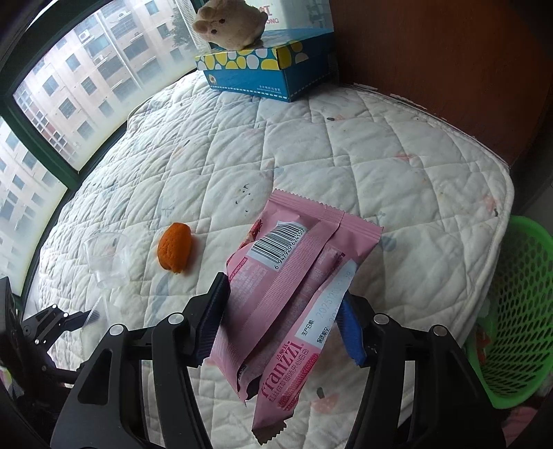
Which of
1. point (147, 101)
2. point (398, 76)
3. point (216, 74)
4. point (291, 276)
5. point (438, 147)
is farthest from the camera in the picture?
point (147, 101)

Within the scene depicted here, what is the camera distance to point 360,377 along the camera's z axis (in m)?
0.108

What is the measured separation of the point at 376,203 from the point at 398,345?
0.131 m

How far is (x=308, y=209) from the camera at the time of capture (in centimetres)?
12.9

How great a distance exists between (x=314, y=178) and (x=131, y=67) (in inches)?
23.98

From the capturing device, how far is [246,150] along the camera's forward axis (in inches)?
9.46

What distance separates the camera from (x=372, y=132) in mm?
207

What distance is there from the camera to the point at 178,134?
12.33 inches

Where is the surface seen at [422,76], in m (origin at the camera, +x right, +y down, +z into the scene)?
(0.182, -0.185, 0.174)

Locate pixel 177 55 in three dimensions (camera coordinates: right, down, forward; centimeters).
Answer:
(-29.9, -49.7, 43.2)

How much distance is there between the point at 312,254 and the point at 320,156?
0.134m

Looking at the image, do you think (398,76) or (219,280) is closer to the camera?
(219,280)

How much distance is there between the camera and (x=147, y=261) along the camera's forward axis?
0.203 metres

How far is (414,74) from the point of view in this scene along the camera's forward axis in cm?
18.0

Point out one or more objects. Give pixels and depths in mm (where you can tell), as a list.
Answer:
- green basket (518, 304)
- quilt (380, 144): 196 mm
- pink wrappers (293, 276): 101 mm

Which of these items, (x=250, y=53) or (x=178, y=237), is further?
(x=250, y=53)

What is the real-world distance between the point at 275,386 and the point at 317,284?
0.054 meters

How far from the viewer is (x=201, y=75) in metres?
0.424
